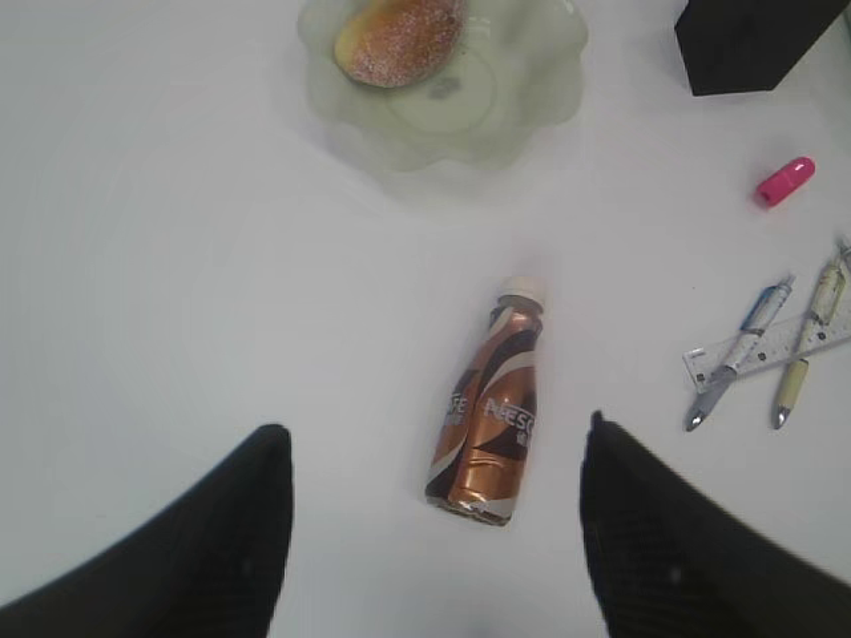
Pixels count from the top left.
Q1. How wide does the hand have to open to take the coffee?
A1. 2.1 in.

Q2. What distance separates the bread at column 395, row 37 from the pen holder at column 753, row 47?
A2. 10.7 in.

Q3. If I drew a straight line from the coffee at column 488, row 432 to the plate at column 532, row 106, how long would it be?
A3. 10.3 in.

